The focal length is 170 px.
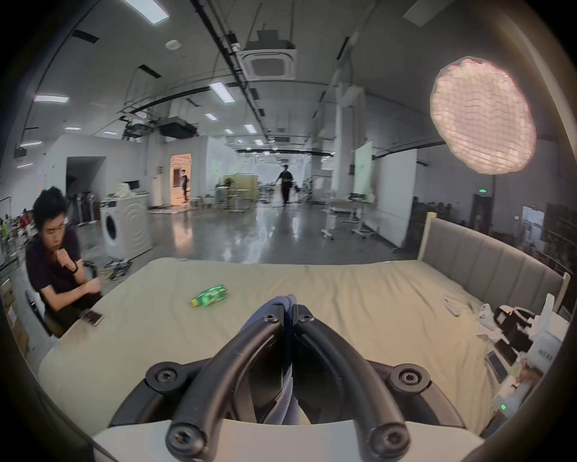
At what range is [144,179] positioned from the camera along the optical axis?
5.13 m

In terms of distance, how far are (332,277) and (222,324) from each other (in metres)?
0.61

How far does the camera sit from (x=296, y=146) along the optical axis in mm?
7121

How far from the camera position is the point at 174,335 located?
1.395ft

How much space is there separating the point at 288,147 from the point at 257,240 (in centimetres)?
572.0

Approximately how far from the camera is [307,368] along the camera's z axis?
70mm

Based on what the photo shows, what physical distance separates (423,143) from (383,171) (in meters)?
5.51

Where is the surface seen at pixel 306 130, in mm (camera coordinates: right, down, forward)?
(833, -4752, 7120)

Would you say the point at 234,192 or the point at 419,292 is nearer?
the point at 419,292

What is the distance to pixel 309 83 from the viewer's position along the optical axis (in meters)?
4.66

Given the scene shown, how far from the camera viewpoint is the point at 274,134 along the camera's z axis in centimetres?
756.6

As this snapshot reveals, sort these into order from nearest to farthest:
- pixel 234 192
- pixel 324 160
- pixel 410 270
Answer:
pixel 410 270 → pixel 234 192 → pixel 324 160

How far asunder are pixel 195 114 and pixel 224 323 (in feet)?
26.05

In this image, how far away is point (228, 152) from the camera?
6.81 m

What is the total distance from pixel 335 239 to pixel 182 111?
7305 mm

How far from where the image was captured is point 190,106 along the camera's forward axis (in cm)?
501.5

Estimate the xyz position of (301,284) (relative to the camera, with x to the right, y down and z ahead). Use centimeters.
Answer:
(6.6, 26.5, 82.8)

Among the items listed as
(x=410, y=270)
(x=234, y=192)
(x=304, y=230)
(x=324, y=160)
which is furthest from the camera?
(x=324, y=160)

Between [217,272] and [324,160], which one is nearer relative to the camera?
[217,272]

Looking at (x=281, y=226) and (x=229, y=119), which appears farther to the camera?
(x=229, y=119)

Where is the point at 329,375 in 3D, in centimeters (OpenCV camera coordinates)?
(1.7, 5.9, 5.3)

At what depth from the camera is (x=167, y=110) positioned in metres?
4.55

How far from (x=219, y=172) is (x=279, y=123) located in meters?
3.64
